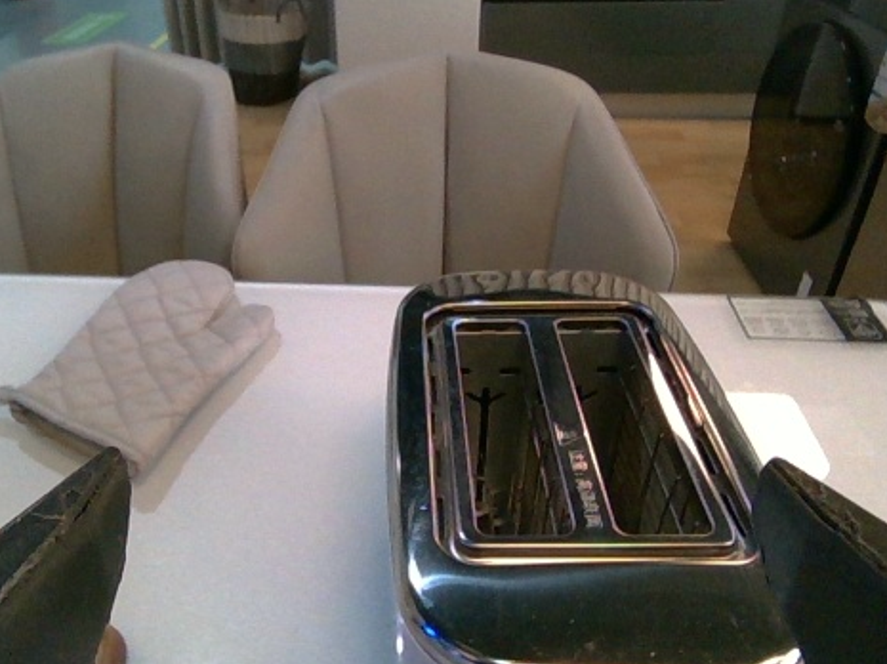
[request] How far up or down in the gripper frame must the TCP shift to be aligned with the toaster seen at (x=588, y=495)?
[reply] 144 millimetres down.
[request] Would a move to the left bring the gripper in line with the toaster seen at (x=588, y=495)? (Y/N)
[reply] N.
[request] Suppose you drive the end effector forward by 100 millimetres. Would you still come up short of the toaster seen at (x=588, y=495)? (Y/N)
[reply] Y.
